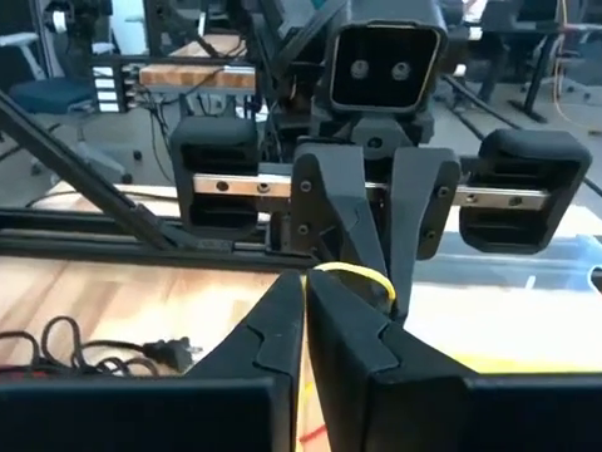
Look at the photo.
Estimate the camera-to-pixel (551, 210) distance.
~7.8 inches

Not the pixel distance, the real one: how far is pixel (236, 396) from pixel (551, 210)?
~8.1 inches

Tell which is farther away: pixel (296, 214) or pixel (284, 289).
Pixel (296, 214)

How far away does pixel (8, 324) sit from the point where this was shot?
~13.6 inches

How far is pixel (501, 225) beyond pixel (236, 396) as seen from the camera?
~7.2 inches

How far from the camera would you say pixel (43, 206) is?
~20.1 inches

